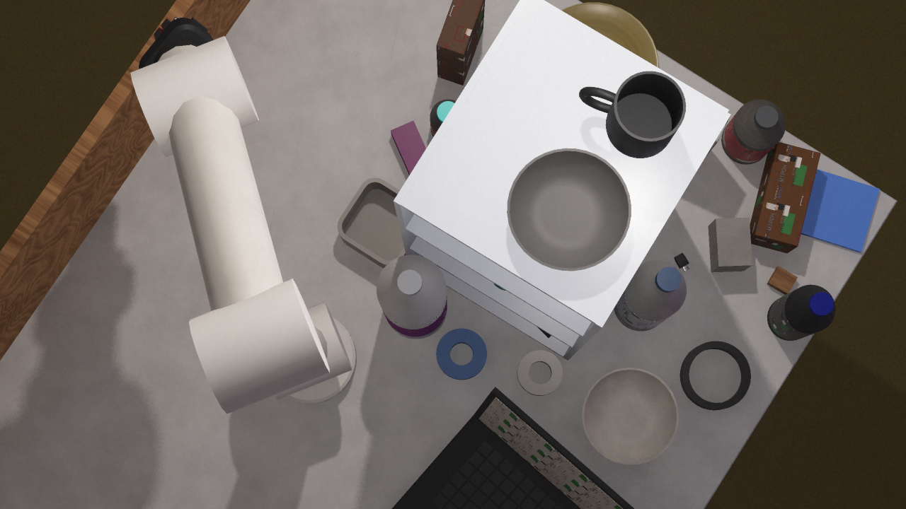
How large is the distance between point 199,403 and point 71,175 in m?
0.381

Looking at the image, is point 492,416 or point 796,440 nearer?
point 492,416

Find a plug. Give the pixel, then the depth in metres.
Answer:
(681, 261), 2.227 metres

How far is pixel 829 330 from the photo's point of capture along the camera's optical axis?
10.142 feet

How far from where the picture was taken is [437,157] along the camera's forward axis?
172.6cm

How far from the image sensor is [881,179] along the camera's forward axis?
313.1cm

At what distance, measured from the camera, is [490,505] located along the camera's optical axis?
217.7 centimetres

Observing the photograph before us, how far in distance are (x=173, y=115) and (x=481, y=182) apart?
1.108 feet

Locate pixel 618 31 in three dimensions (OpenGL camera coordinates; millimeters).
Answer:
(236, 319, -2270)

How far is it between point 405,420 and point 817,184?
0.667 m

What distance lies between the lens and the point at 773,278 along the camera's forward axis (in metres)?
2.214

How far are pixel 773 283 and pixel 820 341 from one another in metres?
0.924

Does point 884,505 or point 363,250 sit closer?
point 363,250

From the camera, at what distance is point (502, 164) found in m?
1.724

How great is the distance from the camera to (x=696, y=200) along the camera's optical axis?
2.247m

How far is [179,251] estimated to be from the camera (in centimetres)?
223.8

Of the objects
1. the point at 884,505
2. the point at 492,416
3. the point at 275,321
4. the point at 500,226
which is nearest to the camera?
the point at 275,321

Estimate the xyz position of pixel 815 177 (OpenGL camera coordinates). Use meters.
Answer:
(0.511, 0.108, -2.242)
